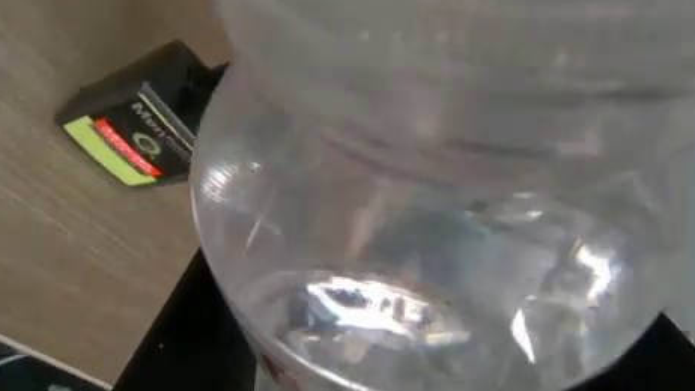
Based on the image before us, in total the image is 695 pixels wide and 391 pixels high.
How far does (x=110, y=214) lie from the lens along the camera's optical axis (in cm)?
30.3

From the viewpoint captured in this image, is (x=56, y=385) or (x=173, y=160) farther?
(x=56, y=385)

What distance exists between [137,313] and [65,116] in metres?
0.13

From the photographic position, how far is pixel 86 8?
0.31m

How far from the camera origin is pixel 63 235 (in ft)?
0.92

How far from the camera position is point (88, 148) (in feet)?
0.94

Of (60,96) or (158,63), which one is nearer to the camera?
(158,63)

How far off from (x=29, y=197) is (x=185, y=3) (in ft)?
0.61

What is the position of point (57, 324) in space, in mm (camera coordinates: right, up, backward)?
(-164, -73, -272)

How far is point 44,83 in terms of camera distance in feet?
0.93

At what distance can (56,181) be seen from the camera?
0.921ft

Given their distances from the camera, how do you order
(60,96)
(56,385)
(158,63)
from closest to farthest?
(158,63) → (60,96) → (56,385)

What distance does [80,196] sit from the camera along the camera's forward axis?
29.0 centimetres

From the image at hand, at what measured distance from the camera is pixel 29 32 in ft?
0.92

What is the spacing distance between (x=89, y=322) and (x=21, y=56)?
0.513ft

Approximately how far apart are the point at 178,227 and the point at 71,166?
7.9cm

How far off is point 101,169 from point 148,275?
74 mm

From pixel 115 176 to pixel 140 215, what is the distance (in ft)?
0.10

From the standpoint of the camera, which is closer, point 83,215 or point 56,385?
point 83,215

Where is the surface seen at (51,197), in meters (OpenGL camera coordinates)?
(-0.169, -0.001, -0.278)

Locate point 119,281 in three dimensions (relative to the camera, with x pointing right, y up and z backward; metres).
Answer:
(-0.142, -0.054, -0.302)

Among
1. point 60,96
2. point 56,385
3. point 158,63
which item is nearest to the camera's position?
point 158,63

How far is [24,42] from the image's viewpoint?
0.28 m
